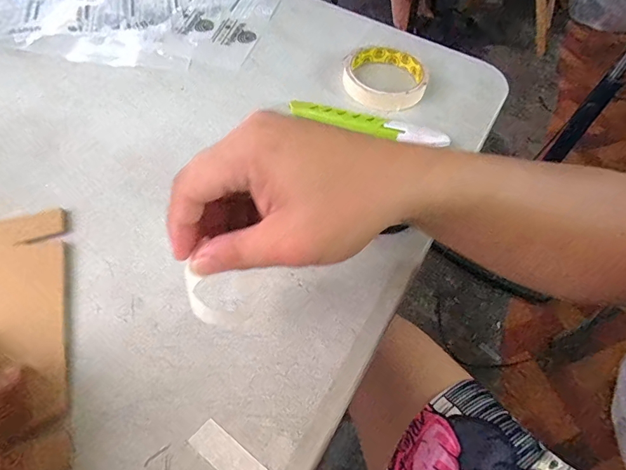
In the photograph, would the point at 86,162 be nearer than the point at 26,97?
Yes

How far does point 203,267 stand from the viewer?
0.215 meters

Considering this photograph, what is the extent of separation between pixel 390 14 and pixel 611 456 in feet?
7.005

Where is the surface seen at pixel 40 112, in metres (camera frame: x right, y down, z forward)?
(-0.264, -0.118, 0.390)

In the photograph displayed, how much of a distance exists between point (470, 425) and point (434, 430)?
38mm

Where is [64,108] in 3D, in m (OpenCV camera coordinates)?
(-0.244, -0.124, 0.396)

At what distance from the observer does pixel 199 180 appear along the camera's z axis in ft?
0.622

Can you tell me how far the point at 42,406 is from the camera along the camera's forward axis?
0.817 feet

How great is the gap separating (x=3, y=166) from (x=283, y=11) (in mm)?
366

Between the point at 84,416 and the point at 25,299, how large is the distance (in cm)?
9.6

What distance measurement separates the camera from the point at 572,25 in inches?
78.90

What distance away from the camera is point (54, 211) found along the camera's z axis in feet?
1.069

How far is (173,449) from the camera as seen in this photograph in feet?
0.798

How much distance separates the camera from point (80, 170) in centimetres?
35.7

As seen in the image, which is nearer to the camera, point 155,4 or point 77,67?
point 77,67

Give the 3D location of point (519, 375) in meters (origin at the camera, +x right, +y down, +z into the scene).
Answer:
(0.527, 0.358, 1.032)

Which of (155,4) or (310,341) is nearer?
(310,341)

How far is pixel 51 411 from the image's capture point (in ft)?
0.816

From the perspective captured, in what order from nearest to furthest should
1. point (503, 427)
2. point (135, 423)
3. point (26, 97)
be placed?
point (135, 423) → point (26, 97) → point (503, 427)

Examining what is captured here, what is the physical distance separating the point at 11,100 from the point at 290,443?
412 millimetres

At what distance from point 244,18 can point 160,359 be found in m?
0.425

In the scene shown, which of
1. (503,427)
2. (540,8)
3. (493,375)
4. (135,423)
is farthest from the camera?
(540,8)

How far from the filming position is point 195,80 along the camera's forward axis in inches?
17.13
